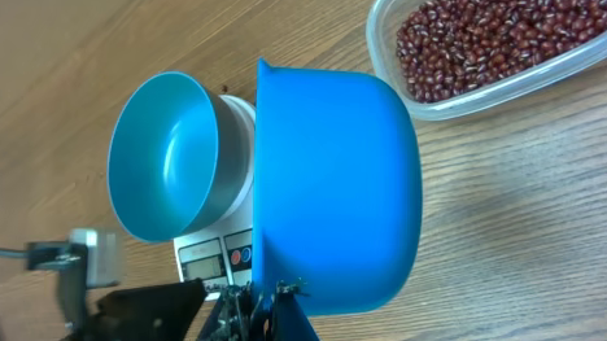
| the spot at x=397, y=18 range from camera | 338 mm |
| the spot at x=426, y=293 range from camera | 349 mm |
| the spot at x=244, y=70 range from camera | 487 mm |
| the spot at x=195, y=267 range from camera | 464 mm |
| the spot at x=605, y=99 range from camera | 302 mm |
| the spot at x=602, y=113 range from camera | 302 mm |
